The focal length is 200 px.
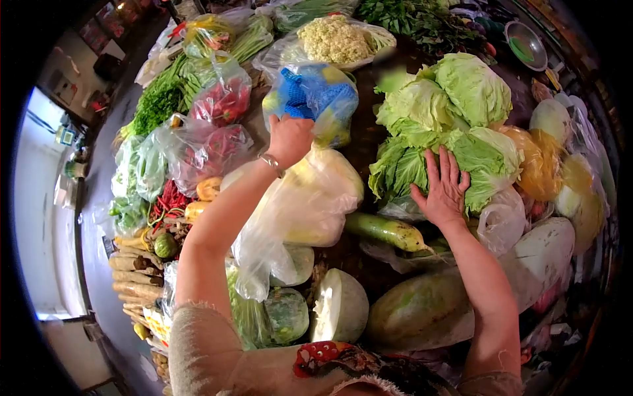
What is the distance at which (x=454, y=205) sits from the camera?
354 mm

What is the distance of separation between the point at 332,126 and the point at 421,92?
226mm

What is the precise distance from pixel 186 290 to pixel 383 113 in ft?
1.778

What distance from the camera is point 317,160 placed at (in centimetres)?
46.9

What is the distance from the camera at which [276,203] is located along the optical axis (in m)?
0.394

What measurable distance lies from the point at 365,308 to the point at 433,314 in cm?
14.1

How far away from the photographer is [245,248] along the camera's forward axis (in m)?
0.351

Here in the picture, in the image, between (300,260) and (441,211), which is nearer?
(441,211)

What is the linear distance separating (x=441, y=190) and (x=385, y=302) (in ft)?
0.845

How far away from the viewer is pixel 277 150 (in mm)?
340

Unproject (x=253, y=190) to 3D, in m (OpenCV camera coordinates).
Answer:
(-0.115, -0.014, 0.317)

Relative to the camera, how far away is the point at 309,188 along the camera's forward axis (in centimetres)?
41.8

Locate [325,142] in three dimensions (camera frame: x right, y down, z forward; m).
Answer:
(0.003, -0.131, 0.458)

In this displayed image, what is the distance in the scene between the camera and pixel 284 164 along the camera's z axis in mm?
340

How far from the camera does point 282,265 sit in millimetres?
372

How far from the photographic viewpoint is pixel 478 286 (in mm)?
237

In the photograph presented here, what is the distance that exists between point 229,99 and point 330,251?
0.541 metres

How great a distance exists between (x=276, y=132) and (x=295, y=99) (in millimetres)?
175

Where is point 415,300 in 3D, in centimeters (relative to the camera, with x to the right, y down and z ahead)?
(17.6, 19.8, 33.0)
